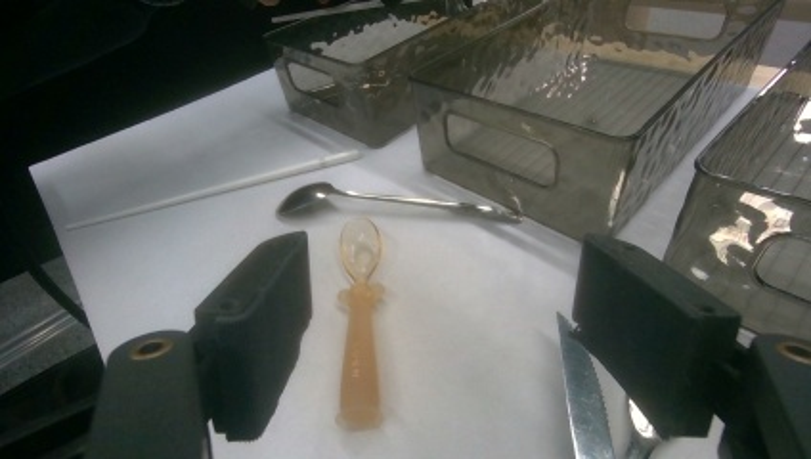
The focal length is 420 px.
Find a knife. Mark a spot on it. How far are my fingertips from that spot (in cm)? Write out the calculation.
Where the fingertips would meet: at (437, 261), depth ≈ 11.2 cm
Knife: at (584, 393), depth ≈ 17.3 cm
Ahead = object depth - fingertip depth = 17.3 - 11.2 = 6.1 cm
Right of the fingertips ≈ 6.6 cm
Down from the fingertips ≈ 6.0 cm
Distance = √(ahead² + right² + down²) = √(6.1² + 6.6² + 6.0²) = 10.8 cm
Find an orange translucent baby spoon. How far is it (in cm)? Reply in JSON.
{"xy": [362, 245], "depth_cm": 27.8}
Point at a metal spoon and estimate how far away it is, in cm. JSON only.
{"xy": [314, 192], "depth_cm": 32.0}
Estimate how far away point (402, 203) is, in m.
0.305
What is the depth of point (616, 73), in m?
0.401
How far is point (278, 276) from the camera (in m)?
0.080
